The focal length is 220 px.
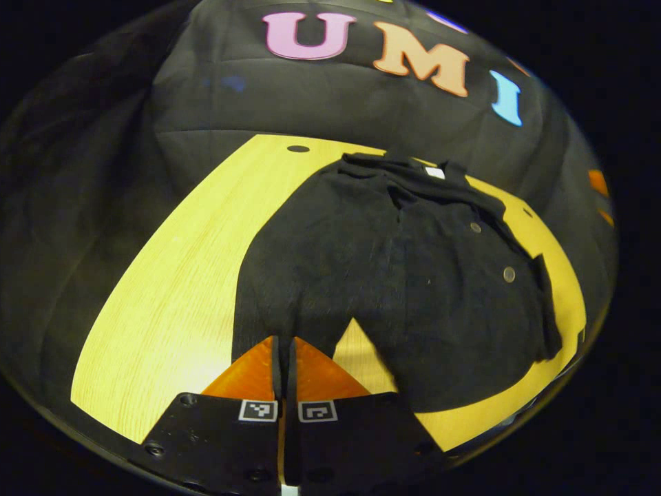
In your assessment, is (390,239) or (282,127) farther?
(282,127)

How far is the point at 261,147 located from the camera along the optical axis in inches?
16.39

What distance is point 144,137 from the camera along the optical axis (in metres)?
0.407

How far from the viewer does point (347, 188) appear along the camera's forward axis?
0.297m

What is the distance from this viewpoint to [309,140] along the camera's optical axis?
0.491 m

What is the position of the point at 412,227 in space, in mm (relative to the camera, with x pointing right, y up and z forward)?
(106, 29, 266)

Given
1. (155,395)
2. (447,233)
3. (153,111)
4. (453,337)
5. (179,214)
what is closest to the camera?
(155,395)

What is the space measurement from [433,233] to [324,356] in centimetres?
22.2

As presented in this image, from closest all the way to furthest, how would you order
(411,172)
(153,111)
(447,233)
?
1. (447,233)
2. (411,172)
3. (153,111)

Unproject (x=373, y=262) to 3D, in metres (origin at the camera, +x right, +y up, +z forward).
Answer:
(0.043, -0.016, 0.214)

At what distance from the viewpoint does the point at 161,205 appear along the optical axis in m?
0.571

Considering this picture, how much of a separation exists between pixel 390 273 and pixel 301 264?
3.45 inches

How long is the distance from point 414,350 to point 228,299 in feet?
0.523

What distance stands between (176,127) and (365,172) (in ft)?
2.207

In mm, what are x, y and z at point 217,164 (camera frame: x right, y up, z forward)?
(-386, 341, 644)

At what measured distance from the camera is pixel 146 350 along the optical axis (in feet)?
0.337

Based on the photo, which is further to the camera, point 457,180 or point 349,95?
point 349,95

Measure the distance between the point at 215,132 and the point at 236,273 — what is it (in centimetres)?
67.1

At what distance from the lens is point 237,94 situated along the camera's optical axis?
1.598 feet

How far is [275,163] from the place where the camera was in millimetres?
355

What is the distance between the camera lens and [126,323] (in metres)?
0.110

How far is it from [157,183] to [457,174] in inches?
35.19

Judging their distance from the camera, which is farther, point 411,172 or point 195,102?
point 195,102
